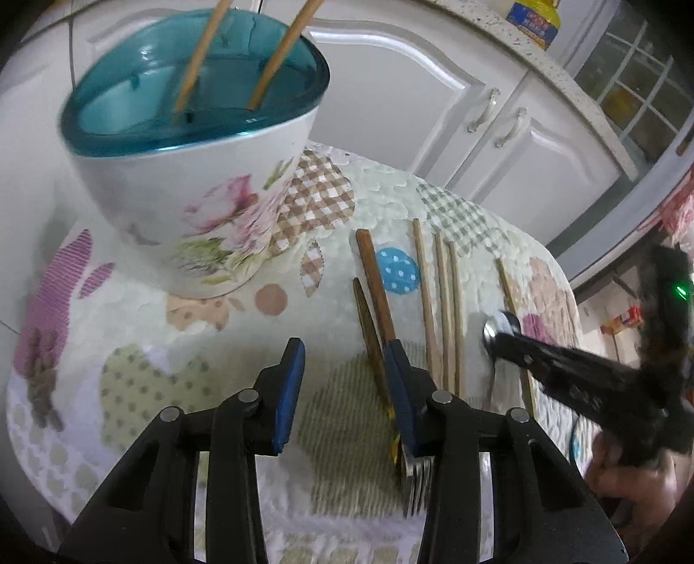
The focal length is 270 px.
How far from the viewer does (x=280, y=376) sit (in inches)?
3.50

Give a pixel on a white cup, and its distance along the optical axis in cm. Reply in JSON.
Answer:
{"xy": [191, 191], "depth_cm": 6.9}

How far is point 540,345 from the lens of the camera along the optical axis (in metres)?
0.149

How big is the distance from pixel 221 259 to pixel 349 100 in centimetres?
39.7

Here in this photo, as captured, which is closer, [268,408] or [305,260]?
[268,408]

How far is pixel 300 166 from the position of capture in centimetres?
22.5

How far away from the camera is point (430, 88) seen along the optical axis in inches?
13.25

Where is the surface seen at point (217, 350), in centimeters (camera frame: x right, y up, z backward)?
(-7.0, -3.7, -13.4)

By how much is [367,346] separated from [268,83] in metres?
0.161

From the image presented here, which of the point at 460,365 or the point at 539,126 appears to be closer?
the point at 460,365

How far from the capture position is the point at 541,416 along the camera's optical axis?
0.565ft

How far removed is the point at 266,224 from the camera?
0.398 feet

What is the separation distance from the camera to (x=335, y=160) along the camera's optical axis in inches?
9.62

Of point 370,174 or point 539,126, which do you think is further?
point 539,126

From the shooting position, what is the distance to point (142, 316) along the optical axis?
12.7cm

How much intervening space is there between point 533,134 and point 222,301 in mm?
585

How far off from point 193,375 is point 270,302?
64 mm

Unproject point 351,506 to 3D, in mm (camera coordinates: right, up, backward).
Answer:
(4, -123, -110)
